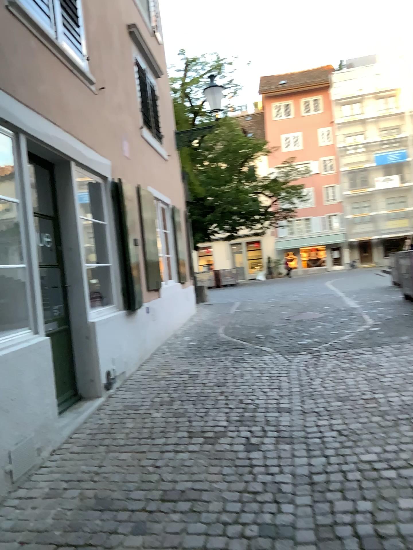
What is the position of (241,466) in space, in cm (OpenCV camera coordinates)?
(22, 121, 283)

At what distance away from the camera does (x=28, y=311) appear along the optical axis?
129 inches

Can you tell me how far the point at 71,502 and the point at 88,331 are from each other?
188 cm

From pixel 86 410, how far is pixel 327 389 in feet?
6.93

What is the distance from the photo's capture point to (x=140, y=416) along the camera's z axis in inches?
150

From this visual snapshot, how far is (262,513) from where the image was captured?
2.28 meters

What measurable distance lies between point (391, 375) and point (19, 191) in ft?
11.1

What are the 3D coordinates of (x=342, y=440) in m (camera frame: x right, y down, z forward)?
(0.89, 1.13, 3.02)

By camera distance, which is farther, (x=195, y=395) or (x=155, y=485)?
(x=195, y=395)

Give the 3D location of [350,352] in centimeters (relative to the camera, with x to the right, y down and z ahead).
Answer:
(152, 88, 484)

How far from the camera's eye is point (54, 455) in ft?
10.3

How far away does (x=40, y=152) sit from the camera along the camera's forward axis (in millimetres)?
3787

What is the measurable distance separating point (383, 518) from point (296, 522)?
0.39 metres

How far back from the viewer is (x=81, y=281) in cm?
429

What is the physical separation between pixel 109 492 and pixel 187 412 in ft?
4.12

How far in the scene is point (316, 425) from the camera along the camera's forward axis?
3307 mm

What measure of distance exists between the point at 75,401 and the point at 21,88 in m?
2.65

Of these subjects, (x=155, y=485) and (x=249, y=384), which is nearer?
(x=155, y=485)

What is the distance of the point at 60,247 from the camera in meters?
4.20

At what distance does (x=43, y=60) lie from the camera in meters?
3.85
